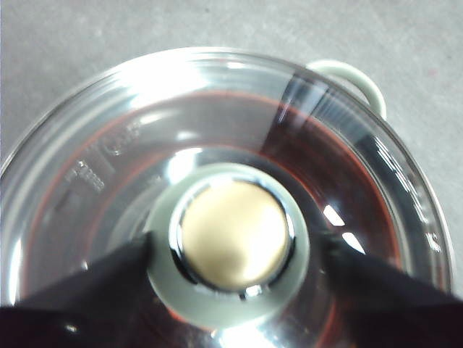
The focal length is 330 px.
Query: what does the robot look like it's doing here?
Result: It seems to be gripping or about to grip the knob of a glass pot lid.
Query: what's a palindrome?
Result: It's a word or phrase that reads the same forwards and backwards, like "level".
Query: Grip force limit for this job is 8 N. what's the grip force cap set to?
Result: 8 N
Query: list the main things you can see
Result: glass lid with knob, pale green handle, dark gripper fingers, grey surface
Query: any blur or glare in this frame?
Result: Yes, it's a bit soft overall, the dark shapes near the bottom are blurry, and there are bright reflections on the glass.
